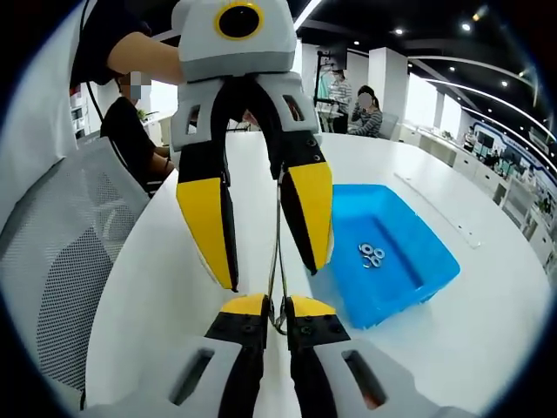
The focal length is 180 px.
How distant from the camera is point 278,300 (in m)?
0.155

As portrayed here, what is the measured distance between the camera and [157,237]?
211mm

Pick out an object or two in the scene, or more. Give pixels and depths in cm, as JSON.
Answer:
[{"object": "container", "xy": [399, 260], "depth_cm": 18.6}]

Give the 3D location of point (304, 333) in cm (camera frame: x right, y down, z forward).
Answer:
(1.1, 5.1, 6.5)

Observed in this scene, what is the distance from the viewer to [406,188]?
1.157 feet

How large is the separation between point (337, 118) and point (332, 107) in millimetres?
197

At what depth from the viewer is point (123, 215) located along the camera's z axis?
234 mm

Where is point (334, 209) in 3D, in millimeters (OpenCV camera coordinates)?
(74, -4, 237)

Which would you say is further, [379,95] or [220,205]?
[379,95]

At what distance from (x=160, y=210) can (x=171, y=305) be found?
180 millimetres

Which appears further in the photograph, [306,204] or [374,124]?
[374,124]

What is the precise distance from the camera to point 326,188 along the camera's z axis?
82 mm

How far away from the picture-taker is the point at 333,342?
0.187ft

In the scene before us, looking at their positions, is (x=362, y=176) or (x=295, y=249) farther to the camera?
(x=362, y=176)

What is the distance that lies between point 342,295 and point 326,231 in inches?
4.37

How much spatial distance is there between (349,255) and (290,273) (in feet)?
0.214

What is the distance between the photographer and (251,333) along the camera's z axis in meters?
0.064

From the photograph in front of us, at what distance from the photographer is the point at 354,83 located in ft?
11.261
